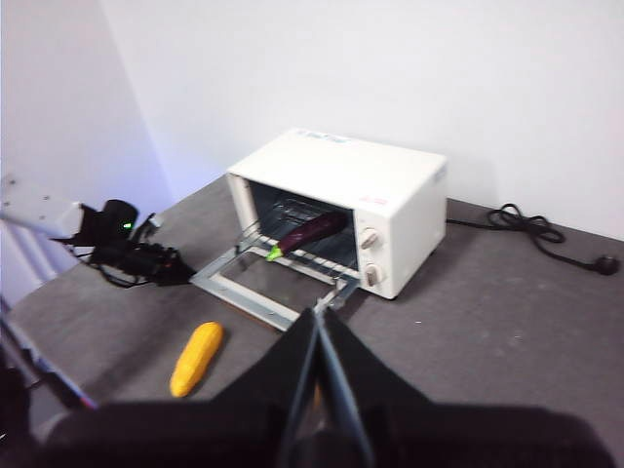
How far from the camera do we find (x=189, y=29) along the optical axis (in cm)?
120.5

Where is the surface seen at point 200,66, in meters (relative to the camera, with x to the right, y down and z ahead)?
(-0.339, -0.472, 1.254)

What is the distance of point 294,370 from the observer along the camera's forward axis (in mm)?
91

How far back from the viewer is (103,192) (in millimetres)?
1624

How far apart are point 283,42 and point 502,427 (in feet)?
3.597

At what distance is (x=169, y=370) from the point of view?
72.3 centimetres

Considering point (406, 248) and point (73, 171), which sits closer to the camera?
point (406, 248)

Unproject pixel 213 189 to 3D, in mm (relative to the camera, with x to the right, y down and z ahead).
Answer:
(-289, -117, 1191)

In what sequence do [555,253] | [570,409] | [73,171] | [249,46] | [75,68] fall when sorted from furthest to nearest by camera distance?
[73,171]
[75,68]
[249,46]
[555,253]
[570,409]

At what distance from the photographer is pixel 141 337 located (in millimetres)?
788

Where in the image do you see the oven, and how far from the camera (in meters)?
[390, 200], 0.676 meters

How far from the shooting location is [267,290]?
0.846 m

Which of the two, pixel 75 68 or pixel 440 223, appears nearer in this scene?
pixel 440 223

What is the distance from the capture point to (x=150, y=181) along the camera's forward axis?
173.8cm

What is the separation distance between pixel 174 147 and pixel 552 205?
4.057ft

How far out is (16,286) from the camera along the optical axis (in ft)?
4.918

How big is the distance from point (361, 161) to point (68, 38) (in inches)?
44.68

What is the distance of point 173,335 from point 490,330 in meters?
0.542

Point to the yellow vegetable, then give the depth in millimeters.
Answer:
(197,358), 695 millimeters

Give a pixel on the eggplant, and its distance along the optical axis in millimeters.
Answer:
(312, 231), 796 millimeters
